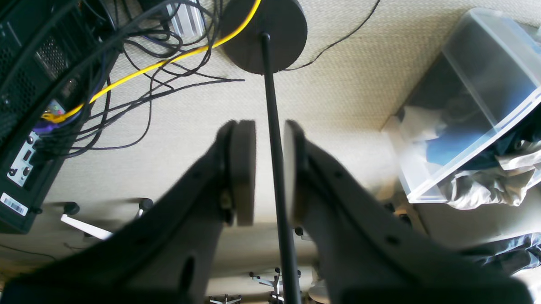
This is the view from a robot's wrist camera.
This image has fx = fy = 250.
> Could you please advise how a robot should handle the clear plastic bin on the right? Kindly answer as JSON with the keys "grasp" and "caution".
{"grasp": "Hold the bin firmly by its rim or opposite sides", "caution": "Keep it level when lifting so the fabric inside does not spill out"}
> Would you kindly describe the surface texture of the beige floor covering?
It has a fine, slightly fuzzy texture like that of a short-pile carpet.
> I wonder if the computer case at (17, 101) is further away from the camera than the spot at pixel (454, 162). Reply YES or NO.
NO.
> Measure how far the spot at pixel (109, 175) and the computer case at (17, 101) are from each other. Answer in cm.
89.4 centimetres.
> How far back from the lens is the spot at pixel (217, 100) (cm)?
80.0 centimetres.
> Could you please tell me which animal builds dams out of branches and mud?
The beaver
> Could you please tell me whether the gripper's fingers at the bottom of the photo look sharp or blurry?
The gripper's fingers look blurry.
